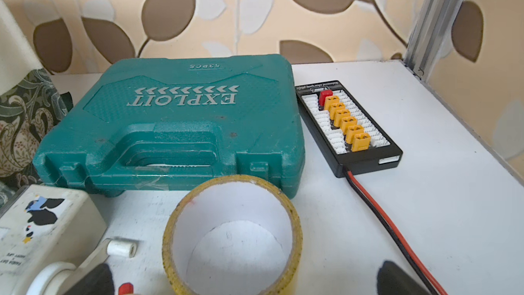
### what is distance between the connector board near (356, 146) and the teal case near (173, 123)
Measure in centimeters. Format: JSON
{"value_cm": 18.5}

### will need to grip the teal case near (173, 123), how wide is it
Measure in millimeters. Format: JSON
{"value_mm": 234}

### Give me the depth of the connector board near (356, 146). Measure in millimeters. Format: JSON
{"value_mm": 266}

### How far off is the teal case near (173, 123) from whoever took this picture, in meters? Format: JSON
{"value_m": 0.248}

